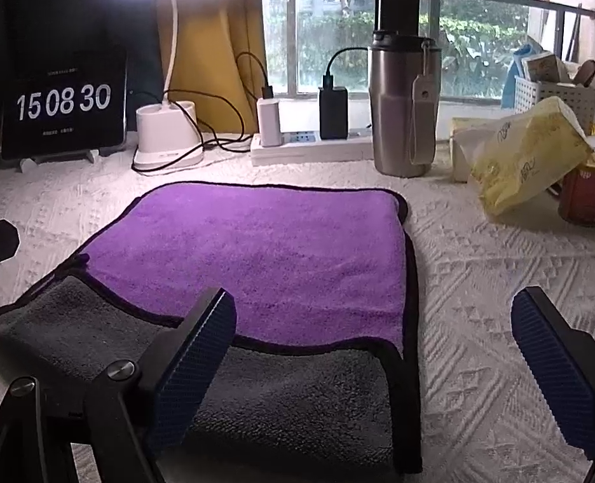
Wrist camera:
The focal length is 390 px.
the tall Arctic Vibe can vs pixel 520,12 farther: not in this picture
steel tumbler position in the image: 403,102
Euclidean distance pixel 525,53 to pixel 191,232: 481 millimetres
